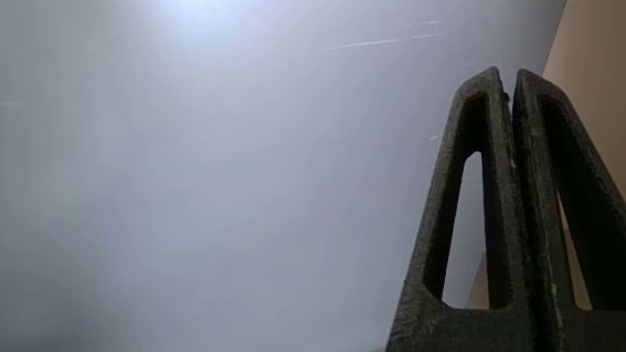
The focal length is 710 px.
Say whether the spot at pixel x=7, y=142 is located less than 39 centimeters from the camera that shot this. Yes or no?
no
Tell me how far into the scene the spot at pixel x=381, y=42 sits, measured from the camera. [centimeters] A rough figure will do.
around 66 centimeters
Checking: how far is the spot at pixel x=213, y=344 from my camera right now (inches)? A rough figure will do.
around 38 inches
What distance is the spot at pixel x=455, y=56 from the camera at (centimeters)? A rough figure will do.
around 70 centimeters
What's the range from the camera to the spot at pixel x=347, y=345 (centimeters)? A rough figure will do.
around 110 centimeters
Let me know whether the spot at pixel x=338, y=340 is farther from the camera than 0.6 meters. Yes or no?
yes
